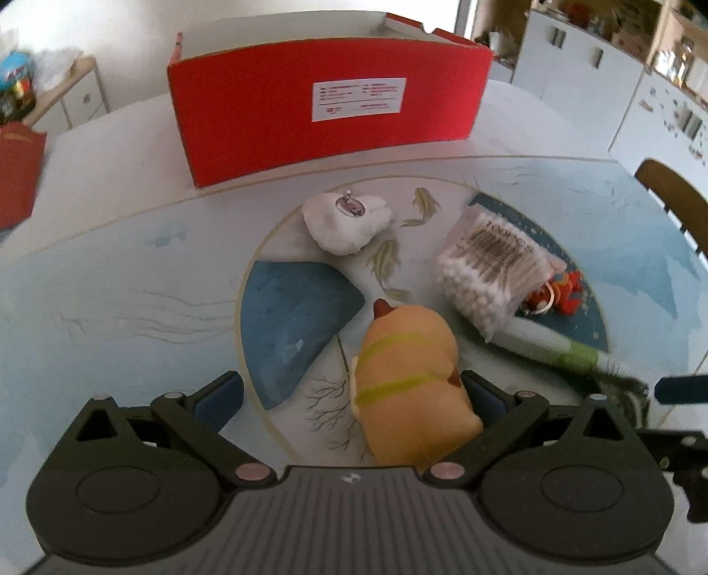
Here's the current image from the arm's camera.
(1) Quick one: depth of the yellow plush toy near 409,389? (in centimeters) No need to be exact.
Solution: 11
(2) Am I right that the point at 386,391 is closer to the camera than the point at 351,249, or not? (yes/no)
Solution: yes
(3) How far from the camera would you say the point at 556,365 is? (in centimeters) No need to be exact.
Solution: 16
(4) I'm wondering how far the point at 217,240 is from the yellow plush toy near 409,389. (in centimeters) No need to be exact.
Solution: 16
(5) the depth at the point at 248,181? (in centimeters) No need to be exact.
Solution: 25
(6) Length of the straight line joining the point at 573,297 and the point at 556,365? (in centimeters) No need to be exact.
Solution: 7
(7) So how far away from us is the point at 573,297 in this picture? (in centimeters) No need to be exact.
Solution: 20
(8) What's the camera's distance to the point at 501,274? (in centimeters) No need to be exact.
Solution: 16
